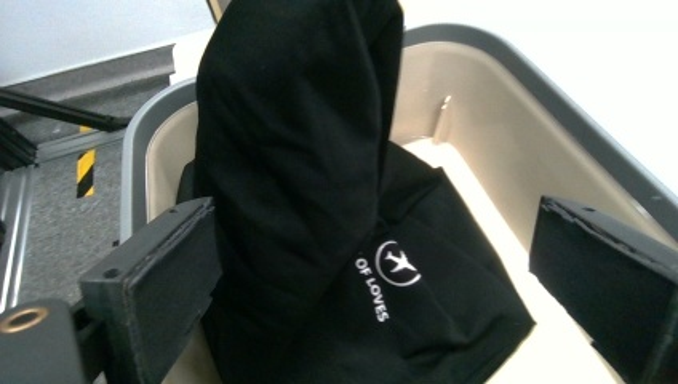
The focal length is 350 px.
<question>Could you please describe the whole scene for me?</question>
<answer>A gripper with two dark pads is positioned over a beige bin with a grey rim. Inside the bin is some black fabric with a white printed design, part of it rising up between the pads. A grey floor and some metal framing can be seen to the left.</answer>
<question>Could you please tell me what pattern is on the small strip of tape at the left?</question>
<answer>Yellow and black diagonal stripes.</answer>
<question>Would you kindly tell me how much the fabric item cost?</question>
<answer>Sorry, I can't tell its price from the photo.</answer>
<question>How far into the scene is the bin wall at (494,120), counting from the camera? Answer in centimetres. Answer in a sentence.</question>
<answer>I'd estimate 20.3 centimeters.</answer>
